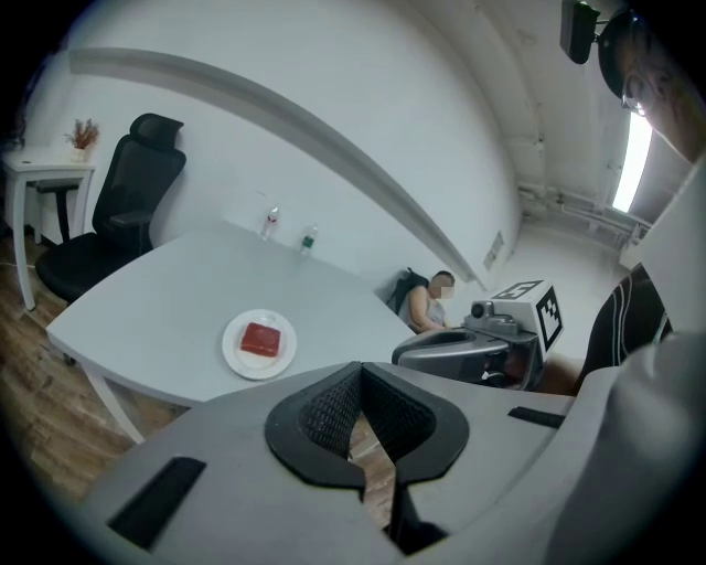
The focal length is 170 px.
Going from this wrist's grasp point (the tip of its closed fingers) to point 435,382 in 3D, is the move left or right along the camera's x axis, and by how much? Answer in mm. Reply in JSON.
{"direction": "right", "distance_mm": 34}

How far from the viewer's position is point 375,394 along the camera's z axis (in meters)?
0.089

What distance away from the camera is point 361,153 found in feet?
2.830

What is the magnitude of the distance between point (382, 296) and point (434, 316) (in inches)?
20.29

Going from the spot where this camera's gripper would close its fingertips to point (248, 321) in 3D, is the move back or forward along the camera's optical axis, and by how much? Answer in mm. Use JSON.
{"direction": "forward", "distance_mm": 171}

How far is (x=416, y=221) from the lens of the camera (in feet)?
4.546

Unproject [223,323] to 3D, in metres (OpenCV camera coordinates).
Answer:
(-0.237, 0.075, 0.247)

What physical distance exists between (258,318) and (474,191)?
2.027 meters

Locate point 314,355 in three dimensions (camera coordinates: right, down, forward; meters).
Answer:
(-0.083, 0.149, 0.313)

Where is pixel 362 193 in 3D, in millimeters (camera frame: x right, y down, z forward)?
(43, -622, 1089)

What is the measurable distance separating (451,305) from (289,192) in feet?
8.070

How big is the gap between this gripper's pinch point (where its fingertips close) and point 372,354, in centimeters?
34.5

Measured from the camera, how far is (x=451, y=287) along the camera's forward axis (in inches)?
51.49

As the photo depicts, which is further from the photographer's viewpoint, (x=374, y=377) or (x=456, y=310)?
(x=456, y=310)

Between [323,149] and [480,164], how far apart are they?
1.570 metres

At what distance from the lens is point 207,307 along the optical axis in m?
0.253

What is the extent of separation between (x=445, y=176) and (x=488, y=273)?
186.9 centimetres

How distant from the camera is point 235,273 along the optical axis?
411 mm

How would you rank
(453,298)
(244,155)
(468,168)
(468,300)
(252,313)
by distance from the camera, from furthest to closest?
(468,300) → (453,298) → (468,168) → (244,155) → (252,313)

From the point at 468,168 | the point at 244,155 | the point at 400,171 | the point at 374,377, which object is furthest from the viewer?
the point at 468,168

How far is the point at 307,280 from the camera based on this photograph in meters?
0.667

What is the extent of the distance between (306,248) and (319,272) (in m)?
0.253

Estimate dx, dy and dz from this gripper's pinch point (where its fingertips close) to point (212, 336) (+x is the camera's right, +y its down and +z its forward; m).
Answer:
(-0.239, 0.034, 0.102)

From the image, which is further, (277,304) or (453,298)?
(453,298)

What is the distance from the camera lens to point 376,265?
1403 millimetres

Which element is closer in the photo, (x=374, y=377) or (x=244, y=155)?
(x=374, y=377)

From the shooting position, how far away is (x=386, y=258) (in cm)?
141.6
